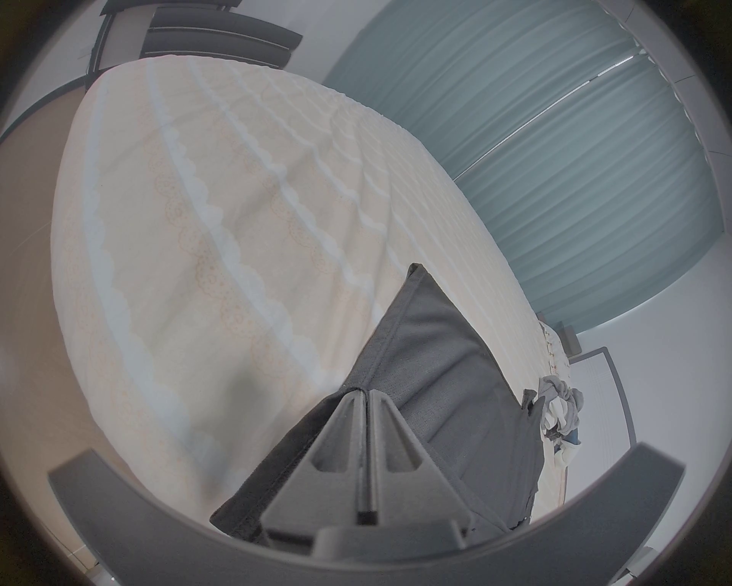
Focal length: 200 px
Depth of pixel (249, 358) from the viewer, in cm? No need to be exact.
10 cm
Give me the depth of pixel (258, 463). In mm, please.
75 mm
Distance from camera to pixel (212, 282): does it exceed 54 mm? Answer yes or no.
yes
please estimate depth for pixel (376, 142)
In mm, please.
412 mm
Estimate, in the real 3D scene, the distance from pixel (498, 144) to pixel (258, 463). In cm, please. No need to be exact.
181 cm
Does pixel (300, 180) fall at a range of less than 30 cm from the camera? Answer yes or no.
yes
